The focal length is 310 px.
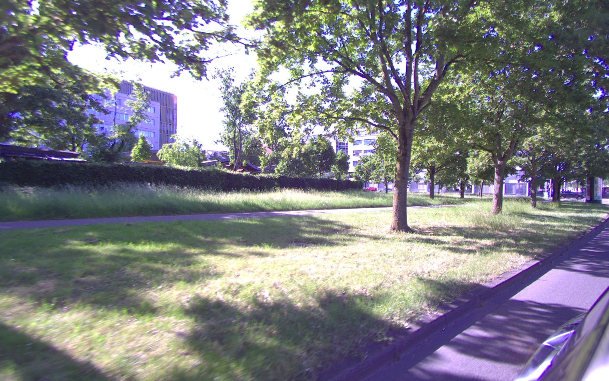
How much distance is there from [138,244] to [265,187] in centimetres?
2892

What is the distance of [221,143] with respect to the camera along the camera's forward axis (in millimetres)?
46232

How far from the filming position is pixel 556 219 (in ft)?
46.6

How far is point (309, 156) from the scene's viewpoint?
153ft

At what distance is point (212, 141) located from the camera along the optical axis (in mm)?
47760

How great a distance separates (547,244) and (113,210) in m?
13.7

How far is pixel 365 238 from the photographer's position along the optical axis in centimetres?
852

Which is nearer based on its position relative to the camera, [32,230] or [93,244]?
[93,244]

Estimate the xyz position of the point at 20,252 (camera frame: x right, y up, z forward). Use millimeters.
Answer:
(-5099, -1155, 5741)

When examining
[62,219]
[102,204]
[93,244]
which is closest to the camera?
[93,244]

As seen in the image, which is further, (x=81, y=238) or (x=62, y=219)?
(x=62, y=219)

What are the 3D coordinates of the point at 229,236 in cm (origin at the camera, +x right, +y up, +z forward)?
(-190, -126, 838)

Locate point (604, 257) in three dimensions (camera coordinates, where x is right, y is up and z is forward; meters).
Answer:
(6.73, -1.51, 6.98)

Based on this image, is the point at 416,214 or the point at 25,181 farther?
the point at 25,181

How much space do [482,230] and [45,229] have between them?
482 inches

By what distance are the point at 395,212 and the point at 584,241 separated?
547 cm

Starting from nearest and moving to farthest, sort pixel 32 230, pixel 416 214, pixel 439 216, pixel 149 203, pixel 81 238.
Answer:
pixel 81 238 < pixel 32 230 < pixel 149 203 < pixel 439 216 < pixel 416 214

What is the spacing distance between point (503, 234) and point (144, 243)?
9599 mm

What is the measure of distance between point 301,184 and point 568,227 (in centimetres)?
3229

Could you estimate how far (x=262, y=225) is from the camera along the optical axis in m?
10.3

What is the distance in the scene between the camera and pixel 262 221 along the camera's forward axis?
10832mm

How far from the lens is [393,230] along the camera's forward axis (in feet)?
32.0

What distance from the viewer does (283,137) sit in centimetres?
1256
